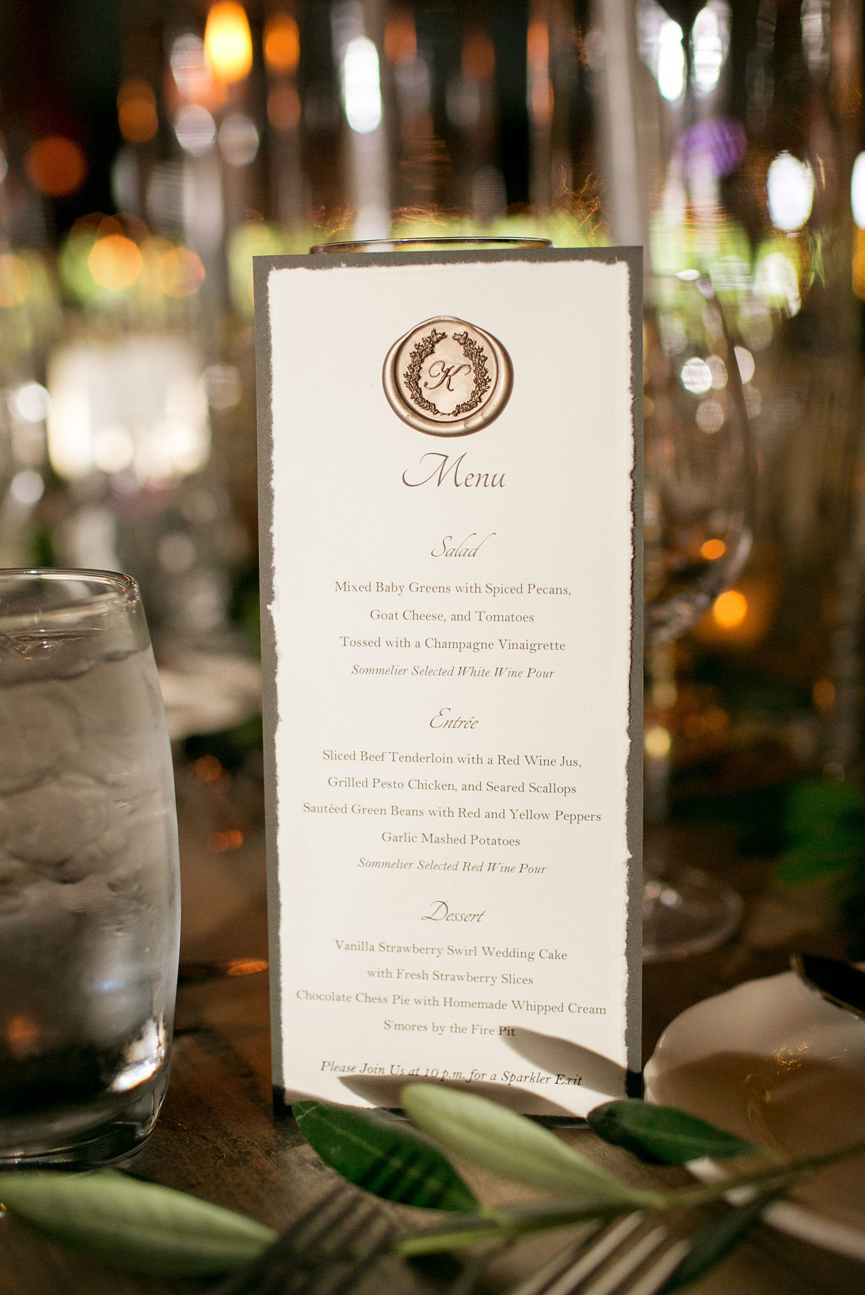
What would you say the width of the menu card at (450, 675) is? 9.2 centimeters
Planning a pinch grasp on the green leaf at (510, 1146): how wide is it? 1.4 centimeters
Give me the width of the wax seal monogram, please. 3.1 centimeters
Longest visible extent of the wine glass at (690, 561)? 24.2 centimeters
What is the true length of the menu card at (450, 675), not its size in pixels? 20.6 centimeters
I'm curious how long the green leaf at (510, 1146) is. 5.9 centimeters
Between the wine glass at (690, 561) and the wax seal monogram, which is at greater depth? The wine glass
